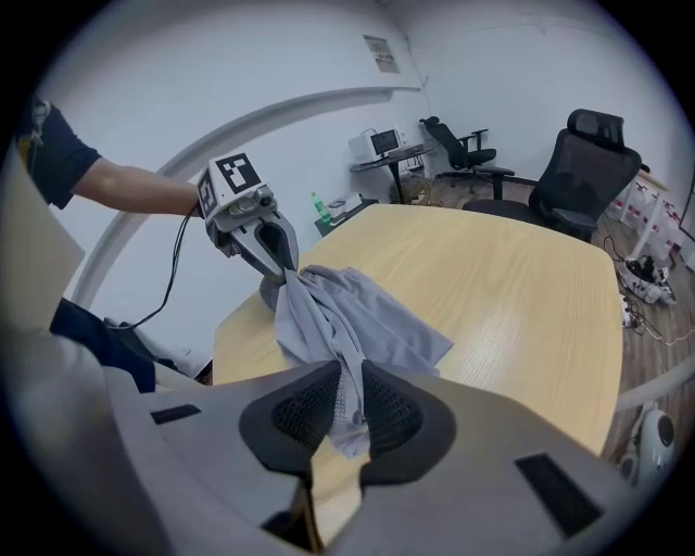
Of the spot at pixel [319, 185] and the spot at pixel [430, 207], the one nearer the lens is the spot at pixel [430, 207].
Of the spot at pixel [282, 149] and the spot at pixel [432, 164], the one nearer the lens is the spot at pixel [282, 149].
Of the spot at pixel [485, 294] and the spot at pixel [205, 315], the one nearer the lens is the spot at pixel [485, 294].
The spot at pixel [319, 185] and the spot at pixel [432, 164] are 2150 millimetres apart.
